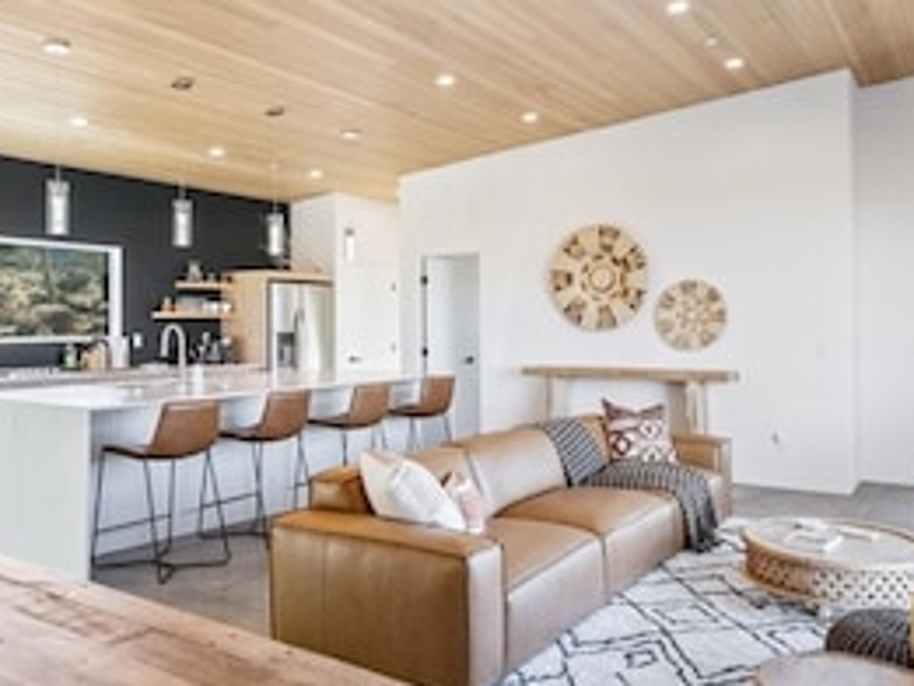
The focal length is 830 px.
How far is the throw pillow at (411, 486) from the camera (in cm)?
296.5
